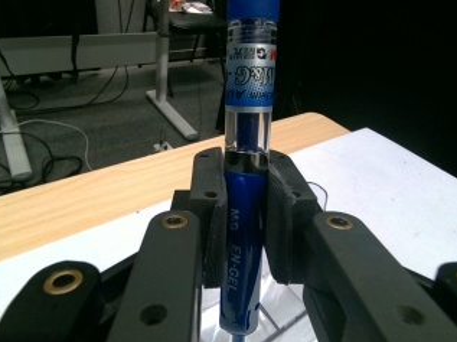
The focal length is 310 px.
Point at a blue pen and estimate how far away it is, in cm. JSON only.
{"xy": [250, 123], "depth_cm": 9.5}
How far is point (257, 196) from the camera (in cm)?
9.6
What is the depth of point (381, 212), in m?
0.345
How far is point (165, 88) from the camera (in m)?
1.673
